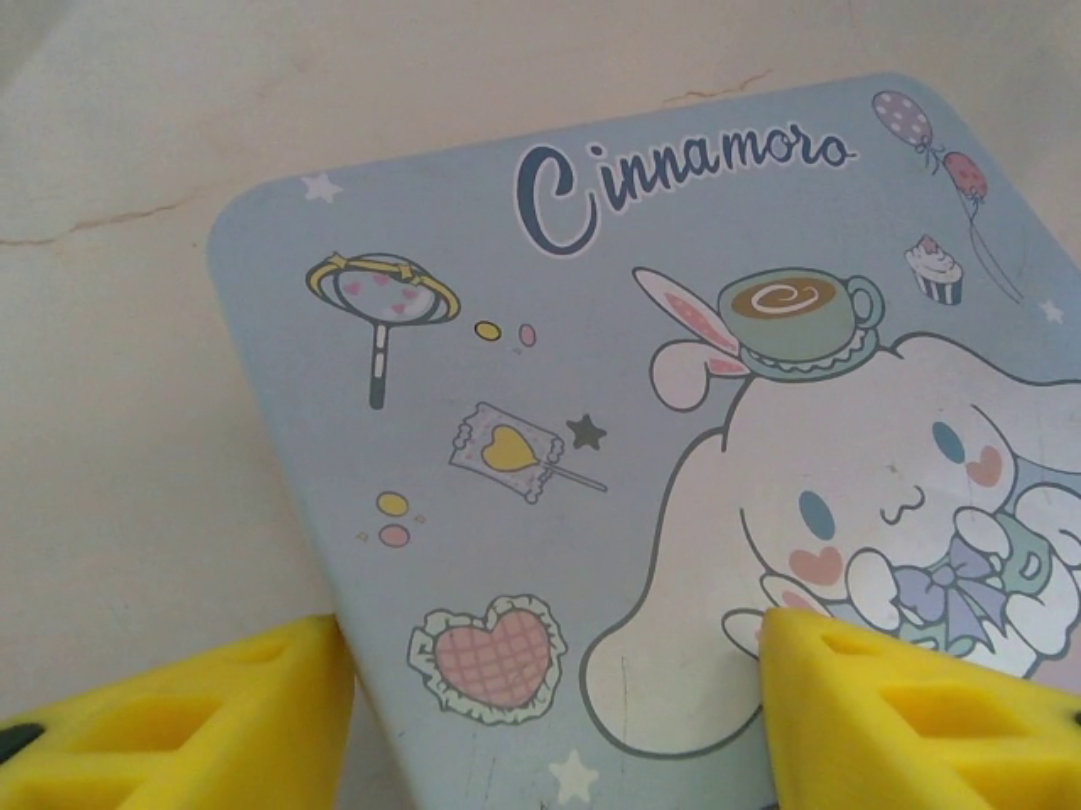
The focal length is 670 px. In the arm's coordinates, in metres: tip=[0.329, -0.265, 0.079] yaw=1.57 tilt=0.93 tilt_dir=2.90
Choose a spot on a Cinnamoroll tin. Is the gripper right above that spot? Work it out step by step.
Cinnamoroll tin: at (558, 338)
Where the gripper would land: (552, 650)
Gap right in the image ≈ -0.001 m
Gap up in the image ≈ 0.045 m
Image right, in the arm's axes = (cos(yaw), sin(yaw)) = (cos(1.57), sin(1.57)) = (0.001, 1.000)
Image up, in the arm's axes = (-sin(yaw), cos(yaw)) = (-1.000, 0.001)
Move = gap right * image right + gap up * image up = -0.001 * (0.001, 1.000) + 0.045 * (-1.000, 0.001) = (-0.045, -0.001) m
Target = tip + move = (0.329, -0.265) + (-0.045, -0.001) = (0.284, -0.266) m
Distance to move = sqrt((-0.045)^2 + (-0.001)^2) = 0.045 m
Lined up (within 0.02 m)? 0.045 >= 0.02, so no
